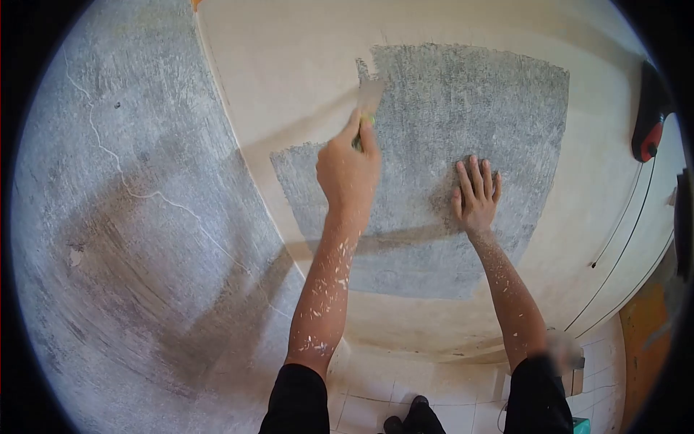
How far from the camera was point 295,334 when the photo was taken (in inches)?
11.49

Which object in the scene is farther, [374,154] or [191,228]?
[191,228]

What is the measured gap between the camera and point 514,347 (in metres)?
0.238

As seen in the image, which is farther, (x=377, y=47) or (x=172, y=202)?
(x=172, y=202)

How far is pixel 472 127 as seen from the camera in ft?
1.043

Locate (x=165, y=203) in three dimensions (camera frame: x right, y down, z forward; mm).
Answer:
(-352, -41, 307)

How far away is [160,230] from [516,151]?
2.226ft

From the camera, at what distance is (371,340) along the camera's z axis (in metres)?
1.186

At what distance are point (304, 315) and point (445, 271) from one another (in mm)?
454

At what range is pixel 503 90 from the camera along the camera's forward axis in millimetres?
251

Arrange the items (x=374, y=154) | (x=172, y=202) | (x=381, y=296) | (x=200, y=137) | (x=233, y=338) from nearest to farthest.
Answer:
(x=374, y=154)
(x=172, y=202)
(x=200, y=137)
(x=233, y=338)
(x=381, y=296)

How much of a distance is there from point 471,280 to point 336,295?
496 mm

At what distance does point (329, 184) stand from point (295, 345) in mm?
235

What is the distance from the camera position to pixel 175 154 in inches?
12.37

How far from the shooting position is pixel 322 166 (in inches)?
10.67

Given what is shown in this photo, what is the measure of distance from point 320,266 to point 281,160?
0.311 m

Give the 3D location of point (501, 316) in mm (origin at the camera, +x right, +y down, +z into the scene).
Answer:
(258, 157, 297)

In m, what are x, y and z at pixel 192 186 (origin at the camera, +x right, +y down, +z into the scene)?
(-0.328, -0.080, 0.365)

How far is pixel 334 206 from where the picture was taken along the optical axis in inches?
10.65

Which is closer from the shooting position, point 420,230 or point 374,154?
point 374,154

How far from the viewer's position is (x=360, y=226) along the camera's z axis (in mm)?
266

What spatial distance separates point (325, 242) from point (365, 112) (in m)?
0.202

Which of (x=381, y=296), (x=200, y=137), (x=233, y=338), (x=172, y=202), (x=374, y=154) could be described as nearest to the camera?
(x=374, y=154)
